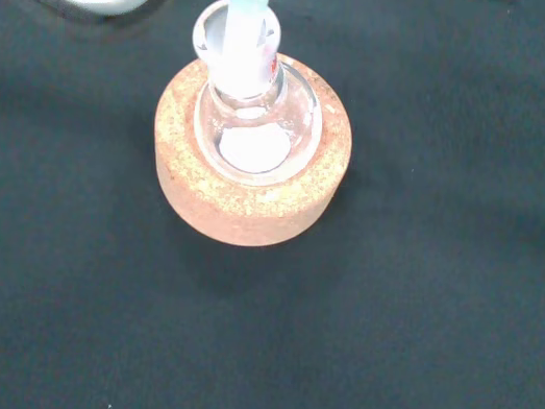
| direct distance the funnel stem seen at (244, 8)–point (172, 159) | 7.3 cm |
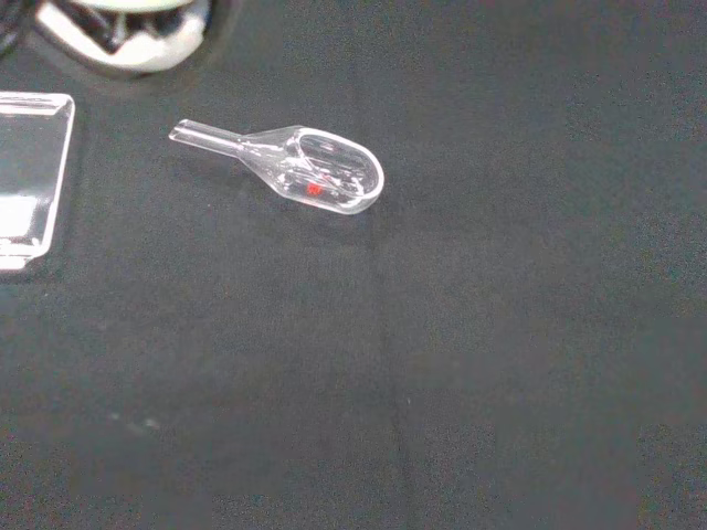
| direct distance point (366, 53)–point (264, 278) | 17.4 cm |
